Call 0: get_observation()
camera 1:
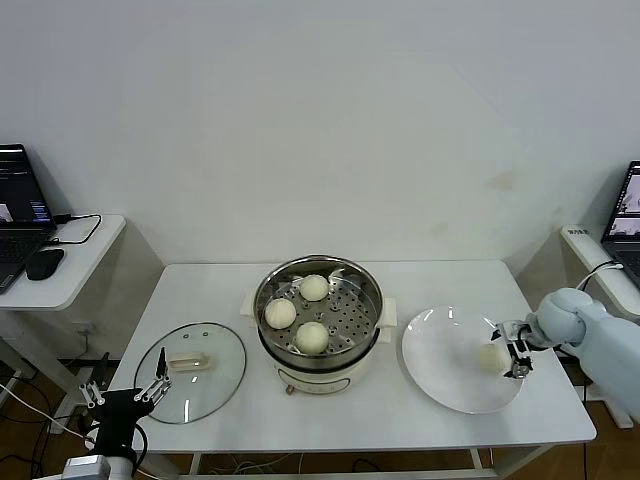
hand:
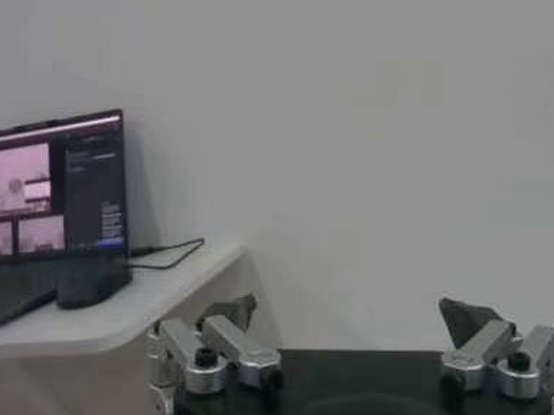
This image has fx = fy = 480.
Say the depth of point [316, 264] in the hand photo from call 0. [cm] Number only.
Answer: 78.3
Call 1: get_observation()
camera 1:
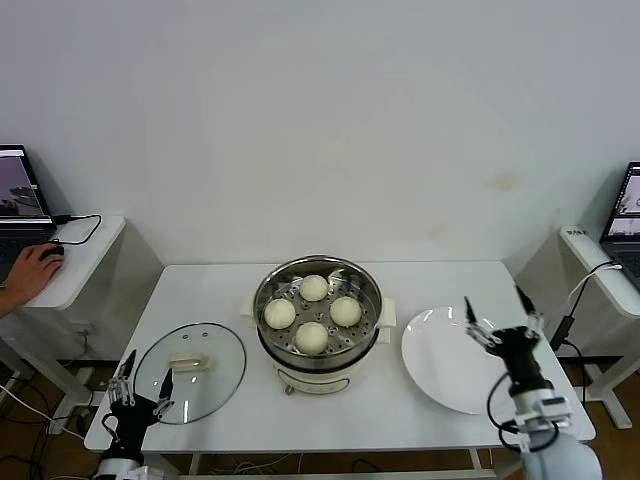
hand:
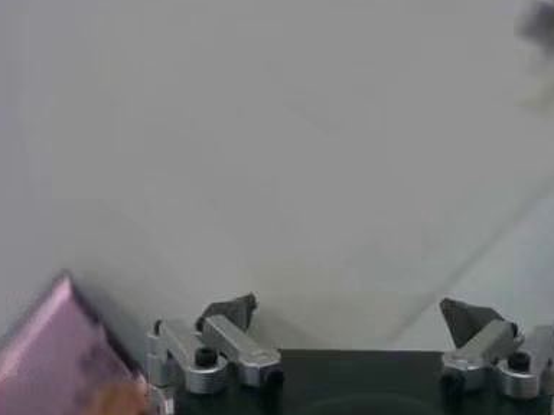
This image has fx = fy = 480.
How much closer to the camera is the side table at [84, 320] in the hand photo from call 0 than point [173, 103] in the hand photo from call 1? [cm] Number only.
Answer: 19.1
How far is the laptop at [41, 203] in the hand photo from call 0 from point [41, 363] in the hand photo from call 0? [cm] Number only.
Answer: 34.0
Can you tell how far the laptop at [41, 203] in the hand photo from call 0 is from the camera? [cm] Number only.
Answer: 88.0
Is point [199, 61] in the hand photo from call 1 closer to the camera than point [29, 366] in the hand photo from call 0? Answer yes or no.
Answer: Yes
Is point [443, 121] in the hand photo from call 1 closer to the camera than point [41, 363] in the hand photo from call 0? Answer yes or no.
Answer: Yes
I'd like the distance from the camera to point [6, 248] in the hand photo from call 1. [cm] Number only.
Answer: 86.2
